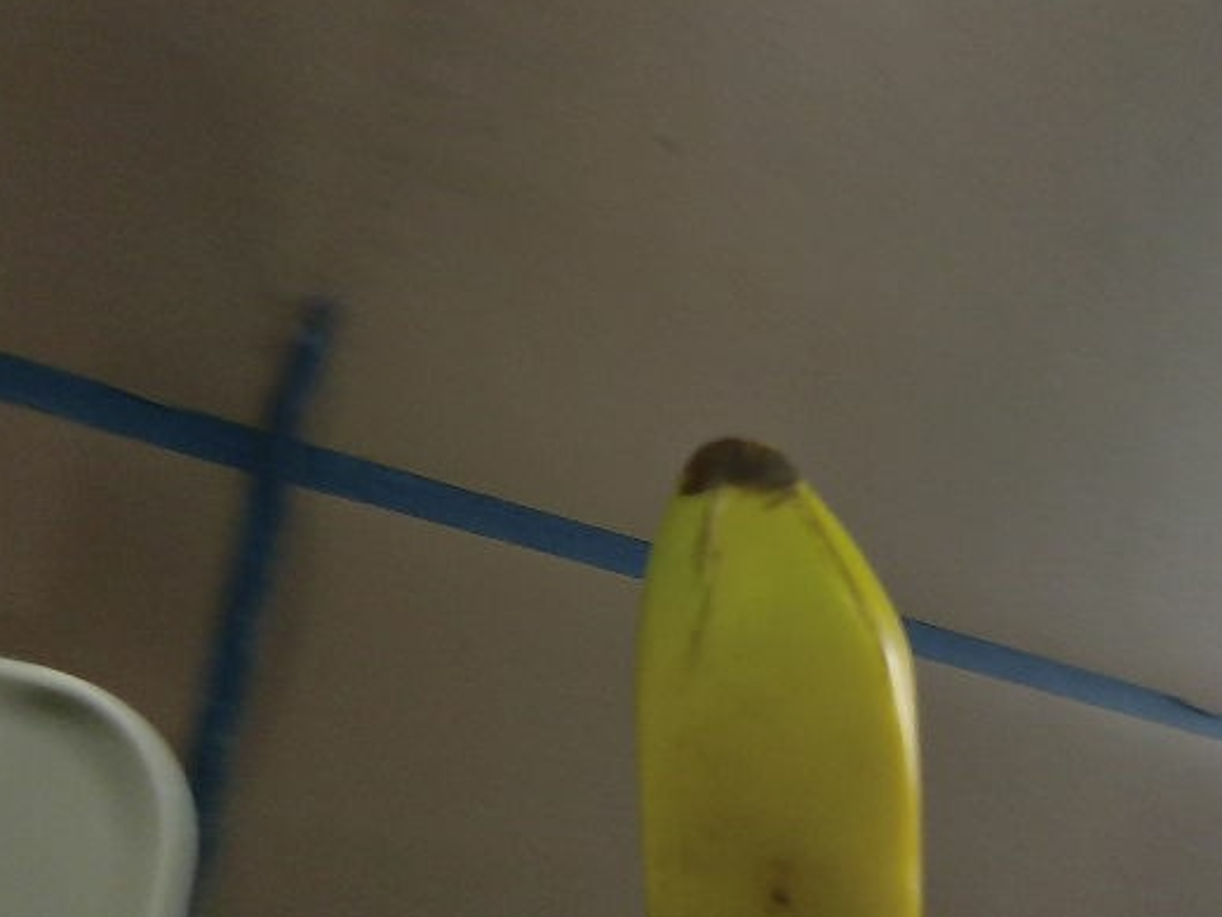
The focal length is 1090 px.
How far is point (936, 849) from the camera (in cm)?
34.9
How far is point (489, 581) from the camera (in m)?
0.285
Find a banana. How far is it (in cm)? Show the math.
Position in the image: (776, 675)
Opposite edges: (638, 704), (915, 704)
Span in pixels = 915 - 638 = 277 px
Real span: about 3.4 cm
Depth = focal length * real span / span in pixels = 1090 * 3.4 / 277 = 13.4 cm
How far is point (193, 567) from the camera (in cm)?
25.3
